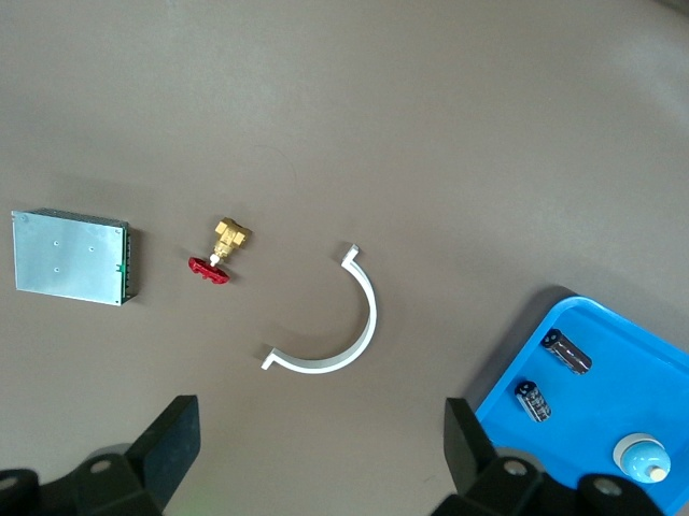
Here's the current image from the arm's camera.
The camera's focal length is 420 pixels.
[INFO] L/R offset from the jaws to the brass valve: 5.0 inches left.
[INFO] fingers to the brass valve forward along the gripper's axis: 13.3 inches.
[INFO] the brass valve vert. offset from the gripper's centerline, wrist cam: 2.5 inches up.
